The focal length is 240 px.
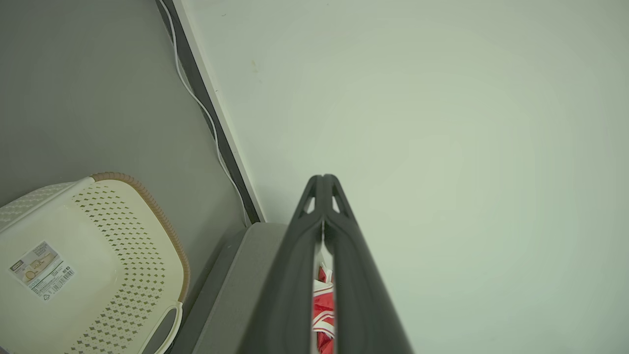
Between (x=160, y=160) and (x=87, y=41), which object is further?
(x=160, y=160)

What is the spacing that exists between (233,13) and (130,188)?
17.06 inches

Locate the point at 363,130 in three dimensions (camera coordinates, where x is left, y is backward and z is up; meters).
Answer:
(-0.132, -0.646, 0.106)

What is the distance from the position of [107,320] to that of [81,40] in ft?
1.631

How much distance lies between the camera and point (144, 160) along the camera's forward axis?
546mm

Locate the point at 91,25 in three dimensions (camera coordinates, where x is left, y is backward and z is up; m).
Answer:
(0.401, -0.409, 0.261)

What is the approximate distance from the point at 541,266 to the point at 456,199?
0.370m

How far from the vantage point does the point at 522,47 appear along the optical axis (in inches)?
17.69

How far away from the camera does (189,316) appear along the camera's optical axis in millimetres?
604

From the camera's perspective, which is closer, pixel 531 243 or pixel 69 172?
pixel 69 172

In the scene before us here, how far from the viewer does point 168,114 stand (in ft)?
1.999

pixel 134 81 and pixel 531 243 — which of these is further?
pixel 531 243

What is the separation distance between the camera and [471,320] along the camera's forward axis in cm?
93.4

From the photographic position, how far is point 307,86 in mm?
611

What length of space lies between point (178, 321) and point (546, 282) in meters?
1.045

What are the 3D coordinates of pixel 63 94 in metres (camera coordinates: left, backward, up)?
(0.418, -0.380, 0.127)

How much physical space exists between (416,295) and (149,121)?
1.087m

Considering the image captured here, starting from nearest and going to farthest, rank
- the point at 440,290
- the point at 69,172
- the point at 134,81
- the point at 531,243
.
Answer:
the point at 69,172 → the point at 134,81 → the point at 531,243 → the point at 440,290

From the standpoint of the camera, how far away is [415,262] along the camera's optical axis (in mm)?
861

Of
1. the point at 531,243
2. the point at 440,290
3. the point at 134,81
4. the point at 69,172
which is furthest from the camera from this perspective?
the point at 440,290

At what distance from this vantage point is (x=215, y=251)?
30.17 inches

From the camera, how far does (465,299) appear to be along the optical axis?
0.887m

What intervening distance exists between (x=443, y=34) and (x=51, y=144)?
0.728 metres
